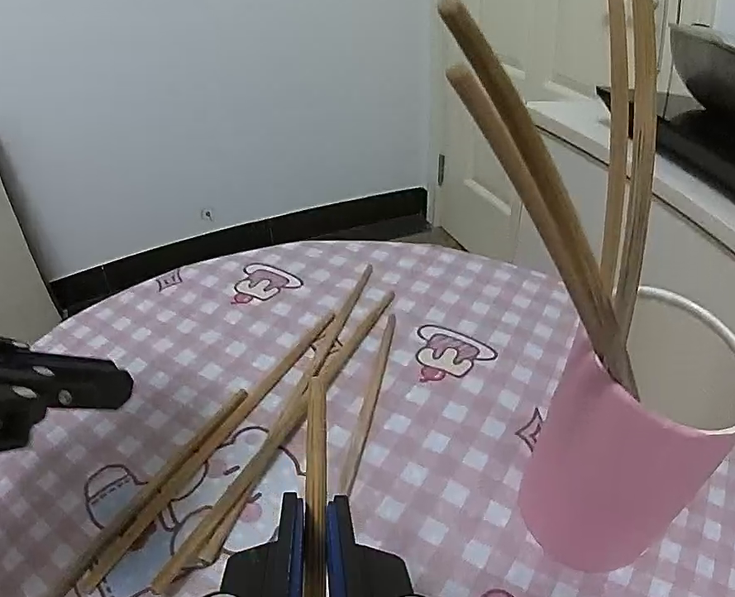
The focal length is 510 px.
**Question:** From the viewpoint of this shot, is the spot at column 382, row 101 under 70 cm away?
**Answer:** no

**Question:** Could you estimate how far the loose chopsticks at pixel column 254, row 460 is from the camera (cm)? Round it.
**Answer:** around 25 cm

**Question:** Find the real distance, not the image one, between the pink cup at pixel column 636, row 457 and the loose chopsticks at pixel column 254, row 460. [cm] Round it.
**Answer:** around 19 cm

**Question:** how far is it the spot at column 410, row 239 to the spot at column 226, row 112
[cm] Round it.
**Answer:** around 76 cm

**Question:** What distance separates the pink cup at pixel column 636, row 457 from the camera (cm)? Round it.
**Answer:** around 16 cm

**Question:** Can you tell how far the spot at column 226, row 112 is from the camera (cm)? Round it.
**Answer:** around 145 cm

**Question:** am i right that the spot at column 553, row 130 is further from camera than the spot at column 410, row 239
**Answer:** no

